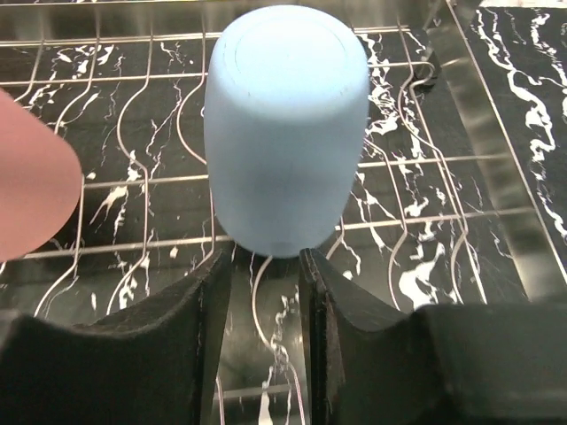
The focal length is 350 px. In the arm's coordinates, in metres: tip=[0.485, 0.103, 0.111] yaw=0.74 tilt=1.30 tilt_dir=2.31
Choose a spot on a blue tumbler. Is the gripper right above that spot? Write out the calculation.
Blue tumbler: pixel (288, 81)
Where the gripper would land: (266, 298)
Offset right in the picture: about 0.008 m
Offset up in the picture: about 0.036 m
Picture right, in the arm's axes = (cos(yaw), sin(yaw)) = (cos(0.74), sin(0.74)) = (0.738, 0.674)
Picture up, in the arm's axes = (-sin(yaw), cos(yaw)) = (-0.674, 0.738)
Move = offset right * picture right + offset up * picture up = 0.008 * (0.738, 0.674) + 0.036 * (-0.674, 0.738) = (-0.018, 0.032) m
Target = tip + move = (0.485, 0.103) + (-0.018, 0.032) = (0.467, 0.135) m
Distance to move = sqrt((-0.018)^2 + 0.032^2) = 0.037 m
Lined up (within 0.02 m)? 0.037 >= 0.02, so no
